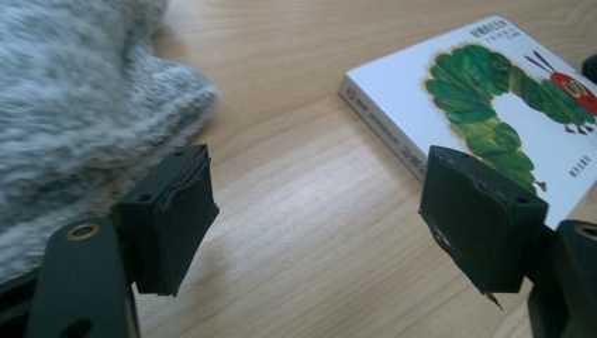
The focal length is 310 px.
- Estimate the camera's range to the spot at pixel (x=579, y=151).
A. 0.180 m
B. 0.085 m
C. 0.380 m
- A.
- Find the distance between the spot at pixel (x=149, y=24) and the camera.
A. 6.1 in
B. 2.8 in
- A.
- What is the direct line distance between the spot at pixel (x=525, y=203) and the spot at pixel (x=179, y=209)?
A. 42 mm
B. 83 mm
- B.
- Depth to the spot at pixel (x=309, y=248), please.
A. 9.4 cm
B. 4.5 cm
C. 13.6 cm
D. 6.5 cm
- C.
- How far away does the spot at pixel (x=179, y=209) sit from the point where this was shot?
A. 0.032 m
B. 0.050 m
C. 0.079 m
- C.
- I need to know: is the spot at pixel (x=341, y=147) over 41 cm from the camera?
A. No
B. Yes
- A.
